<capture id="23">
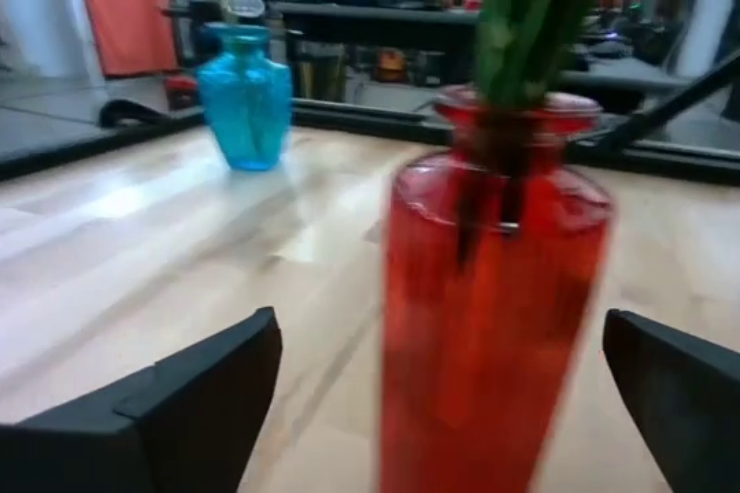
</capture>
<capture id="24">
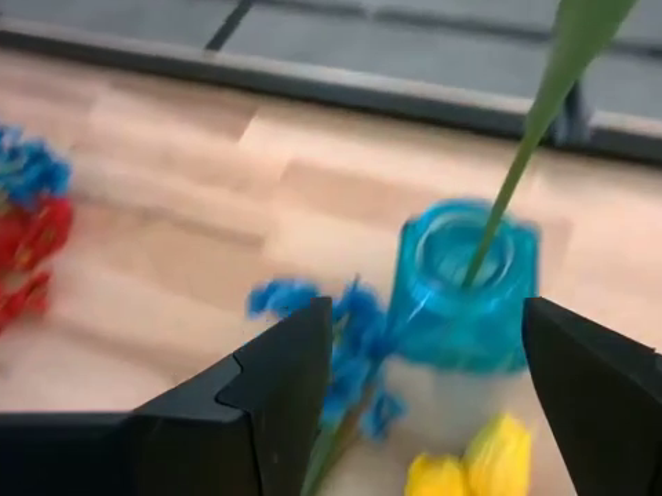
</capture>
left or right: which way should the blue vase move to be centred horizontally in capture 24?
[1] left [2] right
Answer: [1] left
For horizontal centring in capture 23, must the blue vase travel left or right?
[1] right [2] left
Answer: [1] right
